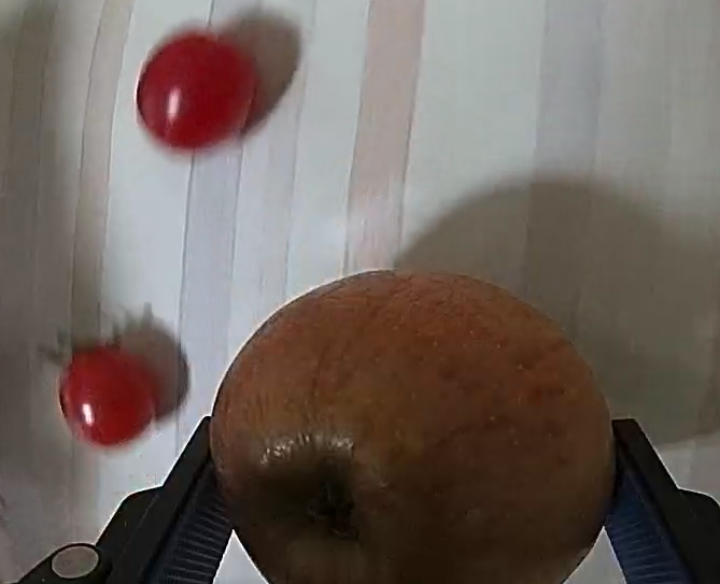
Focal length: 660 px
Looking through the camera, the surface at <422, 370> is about 8 centimeters away.
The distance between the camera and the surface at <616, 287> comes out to 13 centimeters.
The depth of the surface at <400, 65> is 14 centimeters.
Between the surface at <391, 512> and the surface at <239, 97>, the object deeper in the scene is the surface at <239, 97>.
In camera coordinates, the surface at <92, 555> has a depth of 8 centimeters.
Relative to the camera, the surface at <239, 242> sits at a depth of 16 centimeters.
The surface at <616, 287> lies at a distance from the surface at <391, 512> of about 8 centimeters.
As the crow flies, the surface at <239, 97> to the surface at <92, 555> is 10 centimeters.
